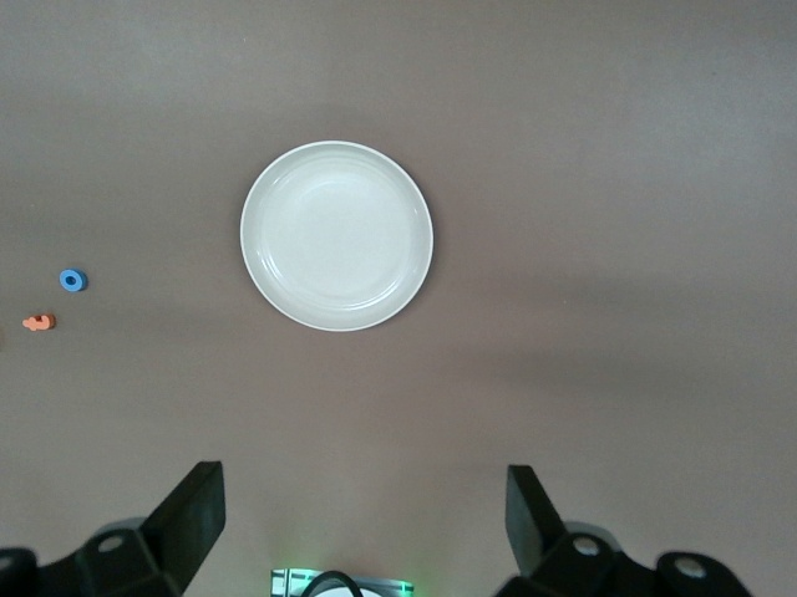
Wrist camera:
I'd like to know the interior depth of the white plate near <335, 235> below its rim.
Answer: Approx. 0.7 inches.
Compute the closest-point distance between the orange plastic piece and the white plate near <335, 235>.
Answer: Approx. 9.6 inches.
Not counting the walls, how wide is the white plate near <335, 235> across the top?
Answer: Approx. 7.4 inches.
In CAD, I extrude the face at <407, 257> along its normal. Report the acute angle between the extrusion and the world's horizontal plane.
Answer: Approx. 68°.
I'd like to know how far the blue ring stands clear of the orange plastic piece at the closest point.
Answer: Approx. 1.6 inches.
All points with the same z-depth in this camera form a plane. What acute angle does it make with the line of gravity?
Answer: Approx. 73°.
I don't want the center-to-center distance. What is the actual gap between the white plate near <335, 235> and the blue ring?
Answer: Approx. 7.5 inches.
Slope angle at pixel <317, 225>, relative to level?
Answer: Approx. 1°.
